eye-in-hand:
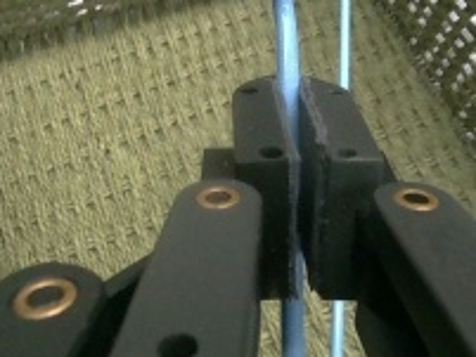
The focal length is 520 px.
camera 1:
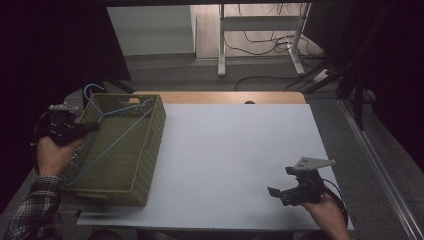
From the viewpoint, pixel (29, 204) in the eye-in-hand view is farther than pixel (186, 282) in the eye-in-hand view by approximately 7.8 inches.
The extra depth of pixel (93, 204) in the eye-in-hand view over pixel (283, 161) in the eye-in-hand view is 6.8 inches.
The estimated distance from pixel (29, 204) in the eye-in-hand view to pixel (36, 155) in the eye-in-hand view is 1.1 inches.
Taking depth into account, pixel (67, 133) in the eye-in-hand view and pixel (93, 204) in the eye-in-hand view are 1.7 inches apart.
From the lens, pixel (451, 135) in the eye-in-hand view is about 11.2 inches away.
